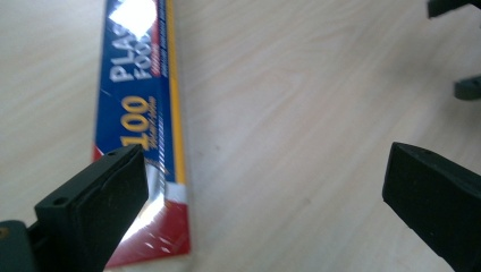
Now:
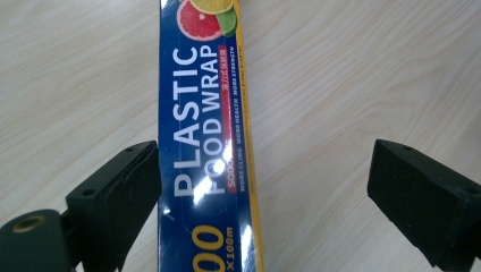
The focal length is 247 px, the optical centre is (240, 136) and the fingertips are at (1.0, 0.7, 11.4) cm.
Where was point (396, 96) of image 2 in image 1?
[314, 46]
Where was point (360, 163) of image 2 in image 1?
[284, 92]
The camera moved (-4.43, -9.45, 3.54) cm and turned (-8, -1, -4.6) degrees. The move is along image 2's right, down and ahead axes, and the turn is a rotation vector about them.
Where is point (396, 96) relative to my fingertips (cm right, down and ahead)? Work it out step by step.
Match in image 1: (314, 46)
Lens distortion: small
With the camera's turn undone = (314, 46) rotated by (8, 1, 4.6) degrees = (332, 11)
Shift in y = 11 − 96 = -85 px
Pixels from centre = 11 − 136 = -125 px
Depth = (focal length × move down − pixels from centre × move ahead) ÷ shift = (247 × (-9.45) − (-125) × 3.54) ÷ (-85) = (-2334.15 − (-442.5)) ÷ (-85) = -1891.65 ÷ (-85) = 22.3 cm
Right of the camera = (x − centre x) × depth ÷ focal length = (396 − 240) × 22.3 ÷ 247 = 14.1 cm
Down from the camera = (y − centre y) × depth ÷ focal length = (96 − 136) × 22.3 ÷ 247 = -3.6 cm
From the fingertips = (right, down, depth) − fingertips = (14.1, -3.6, 22.3) − (1.0, 0.7, 11.4) = (13.1, -4.3, 10.9) cm
Would closing now pinch that exact spot? no
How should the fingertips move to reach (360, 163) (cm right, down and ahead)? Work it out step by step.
Match in image 1: (284, 92)
Lens distortion: small
With the camera's turn undone = (284, 92) rotated by (8, 1, 4.6) degrees = (295, 59)
Shift in y = 59 − 163 = -104 px
Pixels from centre = 59 − 136 = -77 px
Depth = (focal length × move down − pixels from centre × move ahead) ÷ shift = (247 × (-9.45) − (-77) × 3.54) ÷ (-104) = (-2334.15 − (-272.58)) ÷ (-104) = -2061.57 ÷ (-104) = 19.8 cm
Right of the camera = (x − centre x) × depth ÷ focal length = (360 − 240) × 19.8 ÷ 247 = 9.6 cm
Down from the camera = (y − centre y) × depth ÷ focal length = (163 − 136) × 19.8 ÷ 247 = 2.2 cm
From the fingertips = (right, down, depth) − fingertips = (9.6, 2.2, 19.8) − (1.0, 0.7, 11.4) = (8.6, 1.5, 8.4) cm
Would closing now pinch that exact spot? no
